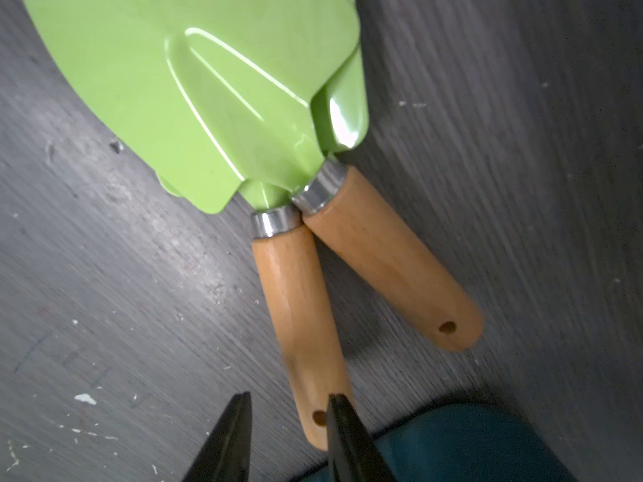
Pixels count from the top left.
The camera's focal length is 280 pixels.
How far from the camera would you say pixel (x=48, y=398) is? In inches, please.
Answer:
5.3 in
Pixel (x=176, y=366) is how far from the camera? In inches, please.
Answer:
5.2 in
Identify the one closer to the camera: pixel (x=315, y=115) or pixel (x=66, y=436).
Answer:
pixel (x=315, y=115)
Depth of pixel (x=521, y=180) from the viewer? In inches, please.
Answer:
4.4 in
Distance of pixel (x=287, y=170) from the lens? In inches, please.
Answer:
3.3 in
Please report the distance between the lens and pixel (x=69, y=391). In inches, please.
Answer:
5.3 in
